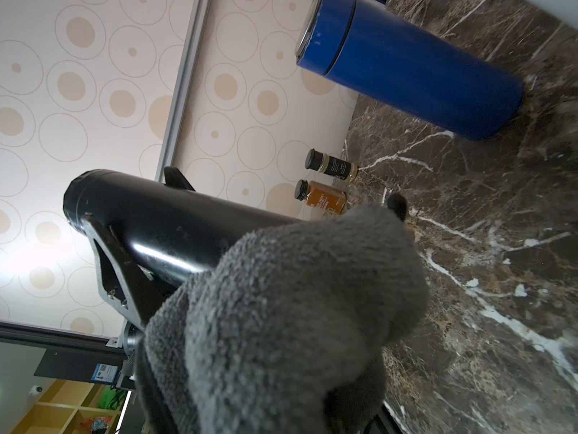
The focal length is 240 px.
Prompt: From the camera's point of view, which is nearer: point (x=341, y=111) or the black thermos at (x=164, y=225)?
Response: black thermos at (x=164, y=225)

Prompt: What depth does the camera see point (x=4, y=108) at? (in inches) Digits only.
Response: 19.3

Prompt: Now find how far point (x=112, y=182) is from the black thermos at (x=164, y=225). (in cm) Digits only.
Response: 7.1

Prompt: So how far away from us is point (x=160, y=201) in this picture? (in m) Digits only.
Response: 0.155

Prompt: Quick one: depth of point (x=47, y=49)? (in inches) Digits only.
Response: 19.4

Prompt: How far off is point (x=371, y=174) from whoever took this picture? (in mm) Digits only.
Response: 478

